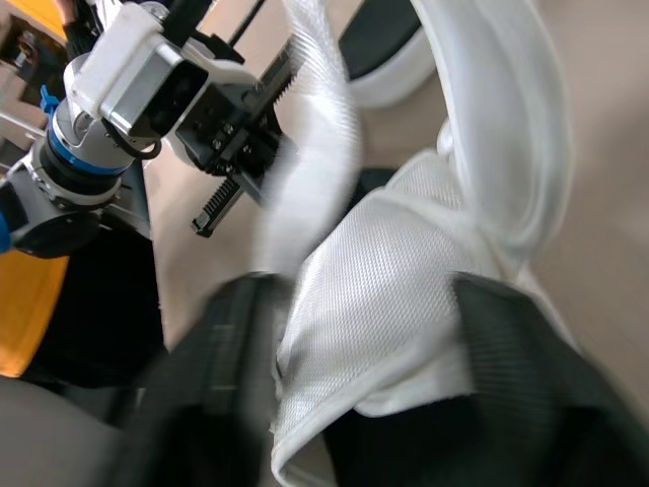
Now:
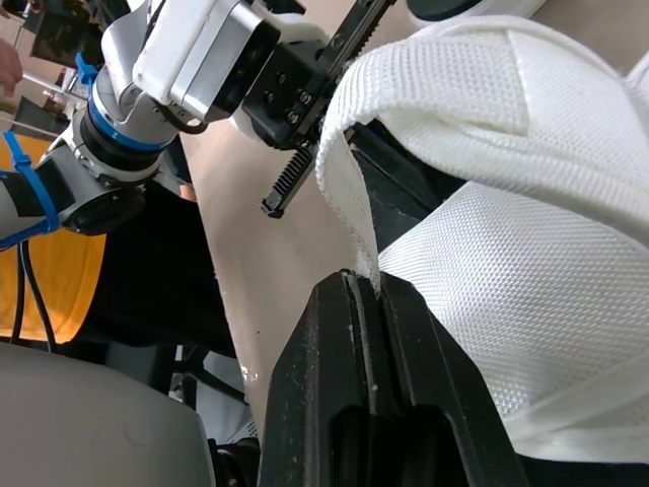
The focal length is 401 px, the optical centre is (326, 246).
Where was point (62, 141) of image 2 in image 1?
[22, 165]
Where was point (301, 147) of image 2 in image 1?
[227, 173]
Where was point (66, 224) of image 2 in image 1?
[18, 245]
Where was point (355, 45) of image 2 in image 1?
[274, 90]
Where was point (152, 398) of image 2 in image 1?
[79, 420]
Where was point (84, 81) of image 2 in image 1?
[47, 110]
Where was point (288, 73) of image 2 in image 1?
[215, 107]
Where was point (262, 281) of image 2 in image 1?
[201, 307]
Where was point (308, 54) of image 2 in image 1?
[236, 94]
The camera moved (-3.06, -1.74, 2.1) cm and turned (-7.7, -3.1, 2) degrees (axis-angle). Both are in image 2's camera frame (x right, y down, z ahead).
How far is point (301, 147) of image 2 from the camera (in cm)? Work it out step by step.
In image 1: (227, 173)
Lens distortion: small
With the camera's turn undone = (227, 173) rotated by (7.7, 3.1, -2) degrees = (243, 120)
Disparity in x = 243 - 301 = -58 px
Pixels from centre = 243 - 326 = -83 px
Depth = (focal length · move right - pixels from centre · move ahead) / disparity = (401 · (-3.06) - (-83) · 2.1) / (-58) = (-1227.06 - (-174.3)) / (-58) = -1052.76 / (-58) = 18.2 cm
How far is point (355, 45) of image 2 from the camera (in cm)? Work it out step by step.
In image 1: (274, 90)
Lens distortion: small
With the camera's turn undone = (274, 90) rotated by (7.7, 3.1, -2) degrees = (287, 27)
Disparity in x = 287 - 355 = -68 px
Pixels from centre = 287 - 326 = -39 px
Depth = (focal length · move right - pixels from centre · move ahead) / disparity = (401 · (-3.06) - (-39) · 2.1) / (-68) = (-1227.06 - (-81.9)) / (-68) = -1145.16 / (-68) = 16.8 cm
